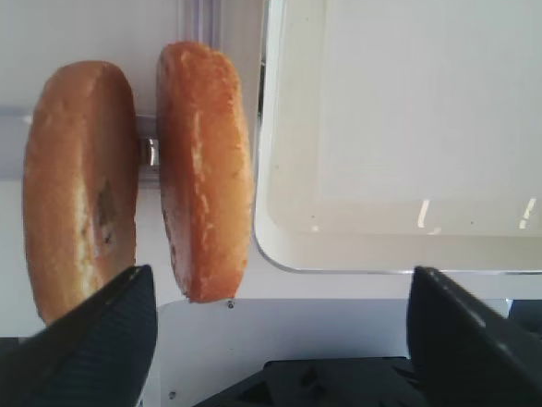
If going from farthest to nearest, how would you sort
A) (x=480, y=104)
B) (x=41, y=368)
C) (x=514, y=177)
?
1. (x=514, y=177)
2. (x=480, y=104)
3. (x=41, y=368)

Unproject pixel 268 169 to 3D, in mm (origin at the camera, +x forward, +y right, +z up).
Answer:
(230, -1, 17)

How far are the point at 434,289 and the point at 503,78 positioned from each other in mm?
168

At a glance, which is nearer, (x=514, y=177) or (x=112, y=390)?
(x=112, y=390)

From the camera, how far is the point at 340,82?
0.217 metres

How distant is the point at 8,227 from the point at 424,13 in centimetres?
22.5

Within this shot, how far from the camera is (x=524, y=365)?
7.3cm

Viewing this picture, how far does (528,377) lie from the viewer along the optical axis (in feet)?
0.229

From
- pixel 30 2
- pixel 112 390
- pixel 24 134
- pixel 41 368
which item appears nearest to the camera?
pixel 41 368

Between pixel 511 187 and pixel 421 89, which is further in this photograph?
pixel 511 187

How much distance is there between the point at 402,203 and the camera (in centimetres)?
25.0

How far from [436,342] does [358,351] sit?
48.8cm

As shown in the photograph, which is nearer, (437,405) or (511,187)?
(437,405)

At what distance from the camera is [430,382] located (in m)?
0.107

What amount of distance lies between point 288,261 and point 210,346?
0.347m

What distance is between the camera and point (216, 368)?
55.6 cm

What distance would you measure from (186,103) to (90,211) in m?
0.041

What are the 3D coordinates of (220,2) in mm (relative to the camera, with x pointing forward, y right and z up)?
(194, -22, 87)

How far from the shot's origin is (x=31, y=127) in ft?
0.418

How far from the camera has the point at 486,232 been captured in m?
0.266

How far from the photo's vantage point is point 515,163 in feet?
0.811

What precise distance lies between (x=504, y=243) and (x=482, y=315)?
7.79 inches

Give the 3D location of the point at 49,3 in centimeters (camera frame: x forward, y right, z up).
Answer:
(18.8, -9.3, 8.4)
